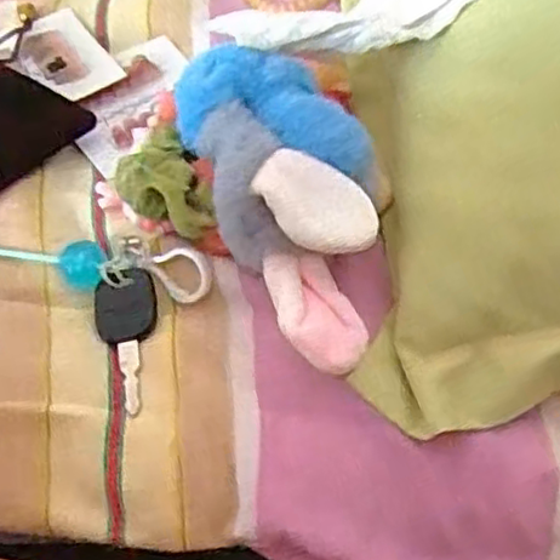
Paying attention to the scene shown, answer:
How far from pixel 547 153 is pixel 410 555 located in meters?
0.165

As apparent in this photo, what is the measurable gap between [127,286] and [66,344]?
0.034 m

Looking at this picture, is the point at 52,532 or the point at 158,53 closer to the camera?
the point at 52,532

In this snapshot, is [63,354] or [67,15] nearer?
[63,354]

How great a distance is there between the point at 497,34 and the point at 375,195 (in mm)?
87

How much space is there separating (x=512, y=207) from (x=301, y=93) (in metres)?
0.097

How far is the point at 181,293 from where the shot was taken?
33.2cm

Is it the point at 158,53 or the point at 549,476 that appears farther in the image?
the point at 158,53

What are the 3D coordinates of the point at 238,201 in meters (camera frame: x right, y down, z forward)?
(-0.016, -0.029, 0.302)

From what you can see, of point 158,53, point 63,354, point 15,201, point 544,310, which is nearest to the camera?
point 544,310

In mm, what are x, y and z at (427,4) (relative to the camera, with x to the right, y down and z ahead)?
(65, -121, 349)

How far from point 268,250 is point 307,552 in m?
0.117

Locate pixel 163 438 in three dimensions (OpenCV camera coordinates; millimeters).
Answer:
(-45, 62, 311)

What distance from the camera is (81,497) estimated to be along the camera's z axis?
31.3 centimetres

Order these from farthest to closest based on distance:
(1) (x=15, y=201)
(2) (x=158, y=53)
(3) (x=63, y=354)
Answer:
1. (2) (x=158, y=53)
2. (1) (x=15, y=201)
3. (3) (x=63, y=354)

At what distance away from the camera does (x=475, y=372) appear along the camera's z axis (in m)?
0.302

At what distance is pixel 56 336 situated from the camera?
0.332 metres

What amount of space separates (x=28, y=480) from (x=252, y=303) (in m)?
0.112

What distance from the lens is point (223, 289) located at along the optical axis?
0.327 metres

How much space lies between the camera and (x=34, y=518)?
0.316 m

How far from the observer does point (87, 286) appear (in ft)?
1.107

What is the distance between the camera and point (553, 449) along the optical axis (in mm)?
305

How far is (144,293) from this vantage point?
33.5 centimetres
